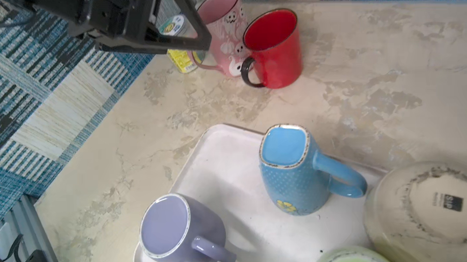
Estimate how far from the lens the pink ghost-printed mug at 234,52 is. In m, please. The depth is 0.41 metres.
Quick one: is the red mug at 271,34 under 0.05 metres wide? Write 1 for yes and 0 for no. 0
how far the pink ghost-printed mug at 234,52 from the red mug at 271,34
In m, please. approx 0.07 metres
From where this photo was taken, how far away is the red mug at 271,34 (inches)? Depth: 16 inches.
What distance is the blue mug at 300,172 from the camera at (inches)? Looks like 9 inches.
